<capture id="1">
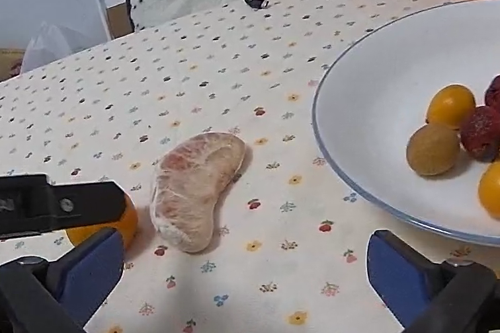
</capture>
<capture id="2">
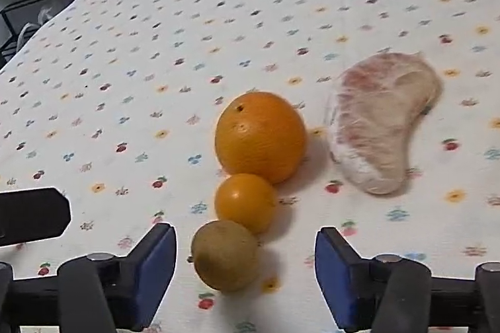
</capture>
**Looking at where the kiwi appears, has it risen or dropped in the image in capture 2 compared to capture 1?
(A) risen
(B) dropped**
B

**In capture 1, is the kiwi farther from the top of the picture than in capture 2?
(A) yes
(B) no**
B

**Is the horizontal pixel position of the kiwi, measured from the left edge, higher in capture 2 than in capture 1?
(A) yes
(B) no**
B

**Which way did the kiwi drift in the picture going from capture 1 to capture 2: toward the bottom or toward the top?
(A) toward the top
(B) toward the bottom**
B

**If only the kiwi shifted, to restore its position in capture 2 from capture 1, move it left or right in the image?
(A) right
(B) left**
B

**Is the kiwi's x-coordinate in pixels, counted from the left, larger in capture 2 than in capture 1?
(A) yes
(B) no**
B

